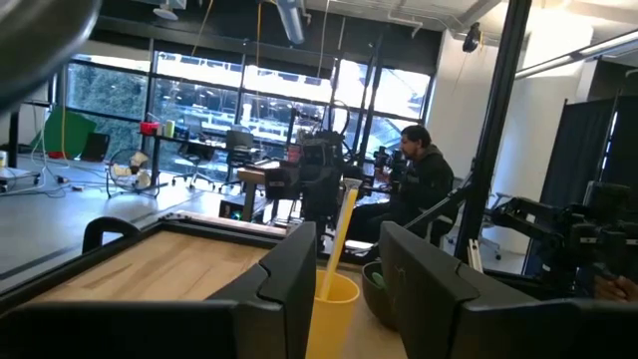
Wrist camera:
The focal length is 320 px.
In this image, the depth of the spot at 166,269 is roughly 58.7 cm.
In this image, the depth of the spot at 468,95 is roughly 428.4 cm.
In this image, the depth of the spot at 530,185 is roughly 353.5 cm.
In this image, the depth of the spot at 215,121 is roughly 470.6 cm.
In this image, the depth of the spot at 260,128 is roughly 470.0 cm.
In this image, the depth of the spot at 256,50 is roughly 464.2 cm.
